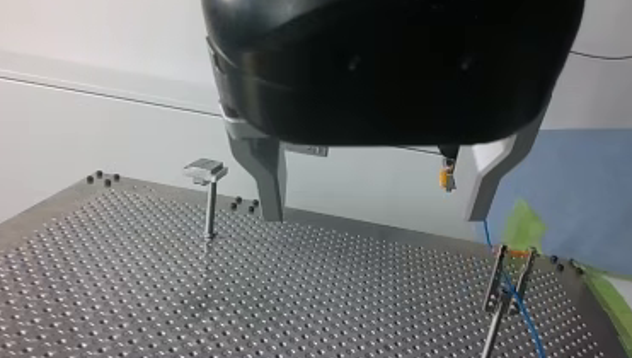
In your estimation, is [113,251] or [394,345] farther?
[113,251]

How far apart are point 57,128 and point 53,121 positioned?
0.019 metres

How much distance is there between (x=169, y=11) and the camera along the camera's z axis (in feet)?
5.007

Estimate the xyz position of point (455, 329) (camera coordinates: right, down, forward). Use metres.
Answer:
(0.164, 0.177, 0.599)

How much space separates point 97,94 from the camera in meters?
1.354

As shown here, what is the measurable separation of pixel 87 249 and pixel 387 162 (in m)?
0.800

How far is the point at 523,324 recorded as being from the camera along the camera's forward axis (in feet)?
2.067

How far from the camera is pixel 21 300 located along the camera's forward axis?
54.0 centimetres

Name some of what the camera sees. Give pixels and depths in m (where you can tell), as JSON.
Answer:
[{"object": "fork-topped post", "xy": [501, 300], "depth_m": 0.441}, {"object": "flat-capped thin metal post", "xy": [208, 198]}]

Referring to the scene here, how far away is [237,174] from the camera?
4.467 feet

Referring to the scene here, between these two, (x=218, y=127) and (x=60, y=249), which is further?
(x=218, y=127)

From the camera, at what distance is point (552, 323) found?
64.2cm

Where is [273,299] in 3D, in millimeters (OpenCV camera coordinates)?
(-50, 141, 607)

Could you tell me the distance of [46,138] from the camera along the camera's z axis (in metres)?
1.414

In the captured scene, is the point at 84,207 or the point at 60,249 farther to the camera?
the point at 84,207

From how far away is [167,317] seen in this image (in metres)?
0.546

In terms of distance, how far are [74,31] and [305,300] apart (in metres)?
1.329

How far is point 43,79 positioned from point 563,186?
4.250 feet
